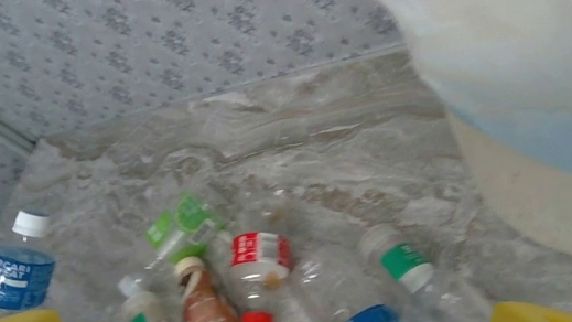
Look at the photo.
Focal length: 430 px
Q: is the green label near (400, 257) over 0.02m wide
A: yes
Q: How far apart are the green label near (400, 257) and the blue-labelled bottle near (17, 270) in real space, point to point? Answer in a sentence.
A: The green label near (400, 257) and the blue-labelled bottle near (17, 270) sit about 0.35m from each other.
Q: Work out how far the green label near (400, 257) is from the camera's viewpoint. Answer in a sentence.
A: The distance from the camera to the green label near (400, 257) comes out to 0.37m.
